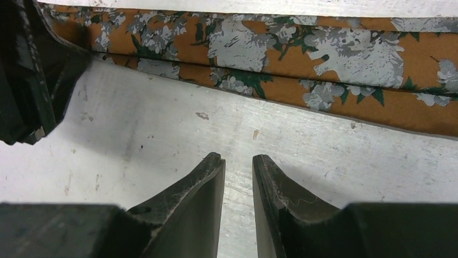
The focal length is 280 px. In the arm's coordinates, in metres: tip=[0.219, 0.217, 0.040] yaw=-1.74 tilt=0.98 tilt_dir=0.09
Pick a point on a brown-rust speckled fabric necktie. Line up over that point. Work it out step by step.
Brown-rust speckled fabric necktie: pixel (413, 74)
Where the gripper would land: (258, 155)
Offset right in the picture ≈ 0.089 m
Offset up in the picture ≈ 0.045 m
Picture right, in the arm's axes = (cos(yaw), sin(yaw)) = (cos(-1.74), sin(-1.74)) = (-0.168, -0.986)
Picture up, in the arm's axes = (-sin(yaw), cos(yaw)) = (0.986, -0.168)
Move = offset right × picture right + offset up × picture up = 0.089 × (-0.168, -0.986) + 0.045 × (0.986, -0.168) = (0.029, -0.095) m
Goal = tip + move = (0.219, 0.217) + (0.029, -0.095) = (0.248, 0.122) m
Distance to move = √(0.029² + (-0.095)²) = 0.099 m
Lined up before moving (within 0.02 m)? 0.099 ≥ 0.02, so no
